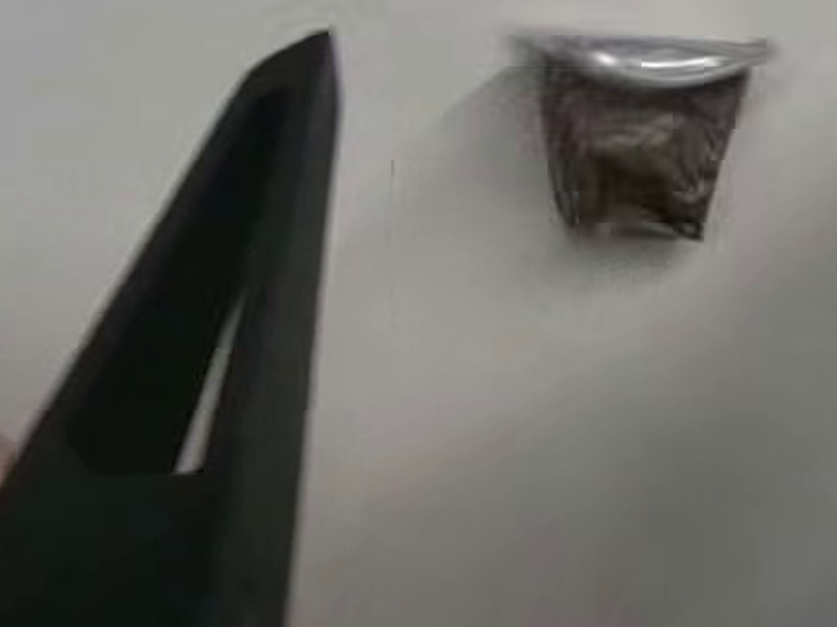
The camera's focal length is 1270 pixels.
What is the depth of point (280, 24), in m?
0.19
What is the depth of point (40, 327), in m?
0.18
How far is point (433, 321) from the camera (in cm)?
17.6
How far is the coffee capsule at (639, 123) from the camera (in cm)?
17.9
